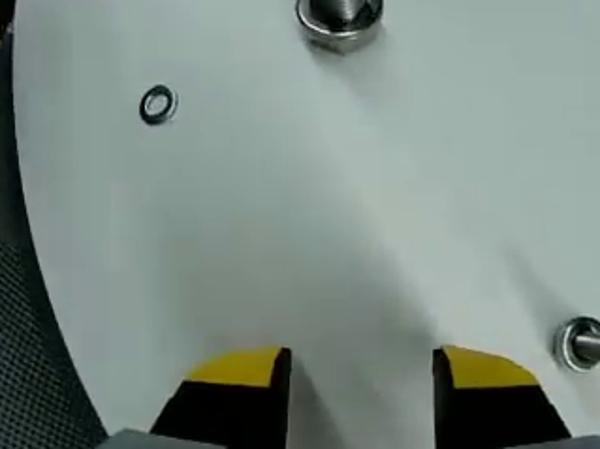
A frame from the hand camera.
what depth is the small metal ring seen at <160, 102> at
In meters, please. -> 0.168 m
